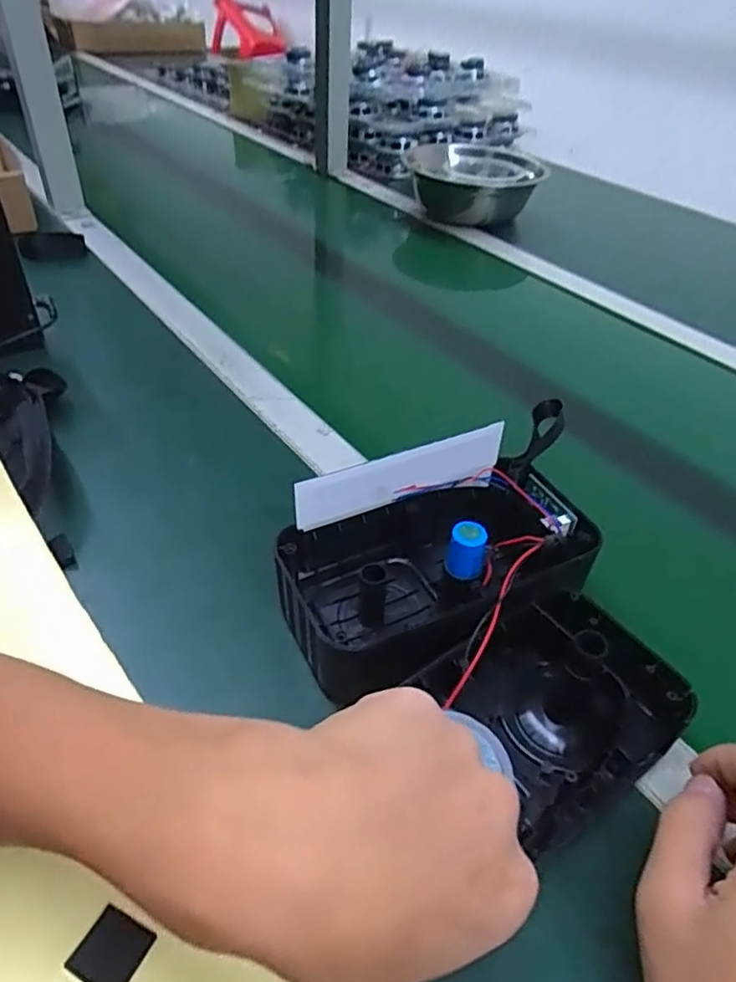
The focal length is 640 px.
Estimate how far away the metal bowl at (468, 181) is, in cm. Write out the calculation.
Edges: (409, 174), (547, 174)
Real size ≈ 20.3 cm
Apparent size = 547 − 409 = 138 px
Depth = focal length × real size ÷ apparent size = 640 × 20.3 ÷ 138 = 94.1 cm
